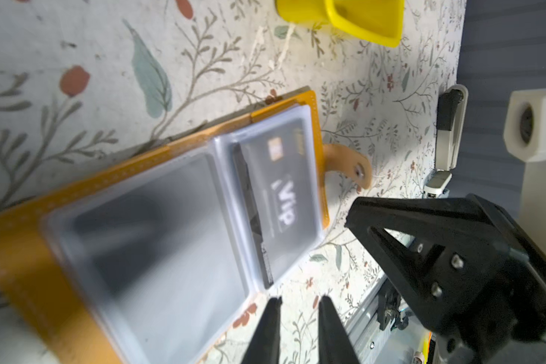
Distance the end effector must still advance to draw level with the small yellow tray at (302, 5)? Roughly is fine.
8 cm

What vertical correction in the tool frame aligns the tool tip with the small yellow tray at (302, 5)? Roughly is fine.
up 10 cm

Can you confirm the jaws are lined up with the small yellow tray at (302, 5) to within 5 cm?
nope

